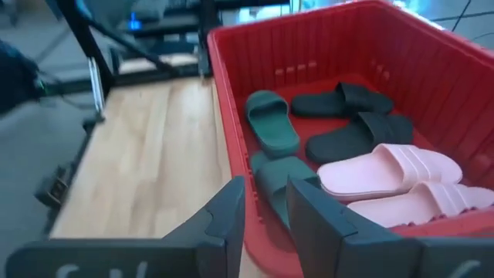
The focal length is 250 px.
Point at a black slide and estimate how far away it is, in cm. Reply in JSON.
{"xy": [352, 100], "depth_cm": 57.1}
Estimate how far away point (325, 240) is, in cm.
6.8
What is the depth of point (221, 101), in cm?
40.2
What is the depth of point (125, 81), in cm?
83.9
